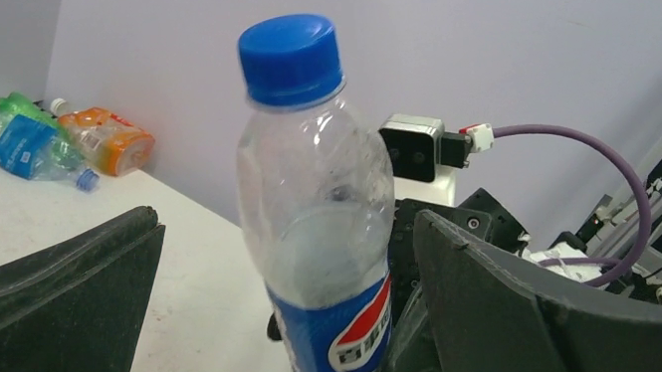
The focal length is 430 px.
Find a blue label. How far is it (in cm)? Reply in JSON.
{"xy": [334, 336], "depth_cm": 17.6}
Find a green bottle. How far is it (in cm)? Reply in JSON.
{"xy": [15, 104], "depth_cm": 70.2}
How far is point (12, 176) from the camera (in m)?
0.654
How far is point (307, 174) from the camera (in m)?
0.146
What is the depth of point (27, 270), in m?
0.088
